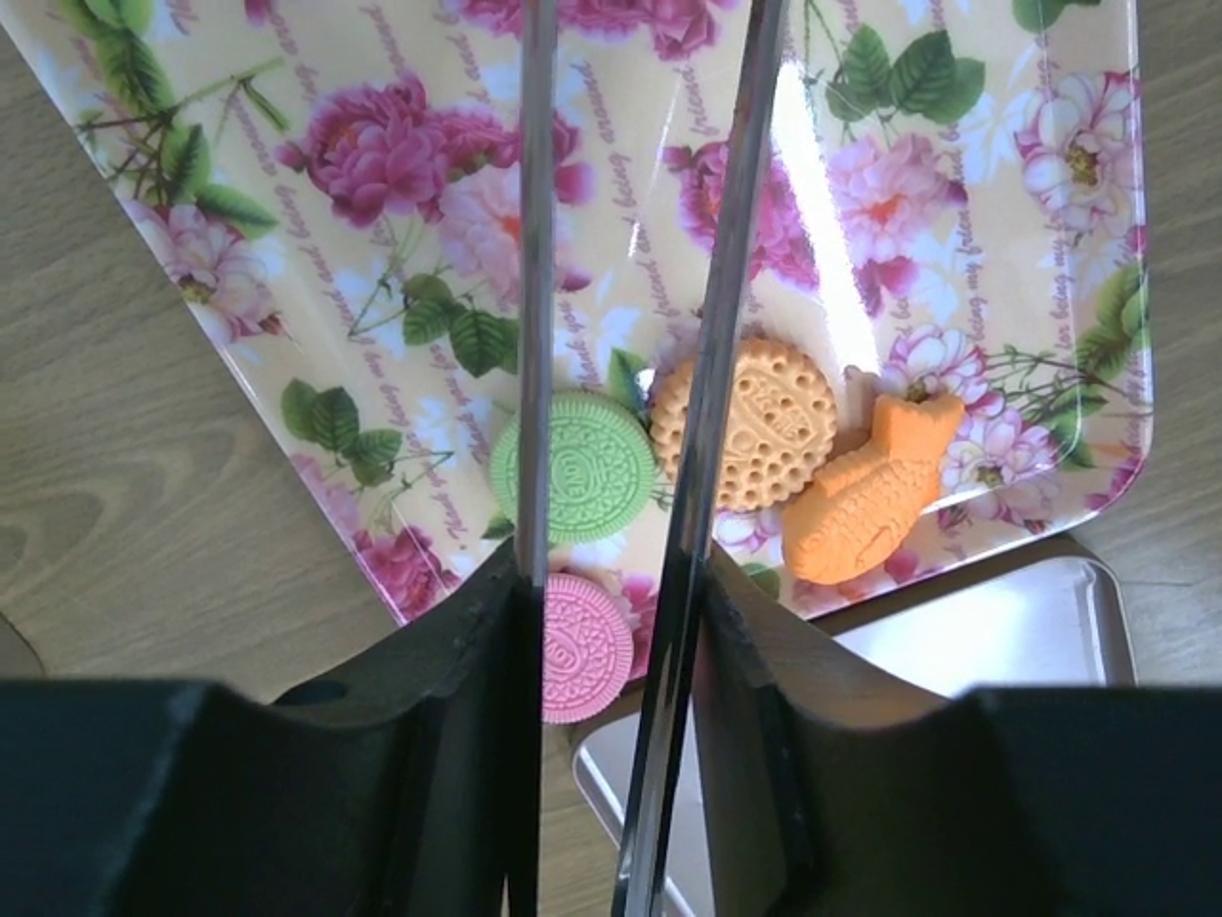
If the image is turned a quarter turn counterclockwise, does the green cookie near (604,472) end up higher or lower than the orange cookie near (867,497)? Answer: lower
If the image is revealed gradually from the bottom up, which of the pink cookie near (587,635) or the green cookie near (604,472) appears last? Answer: the green cookie
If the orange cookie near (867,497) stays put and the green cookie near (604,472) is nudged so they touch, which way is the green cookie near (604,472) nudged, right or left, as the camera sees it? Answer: right
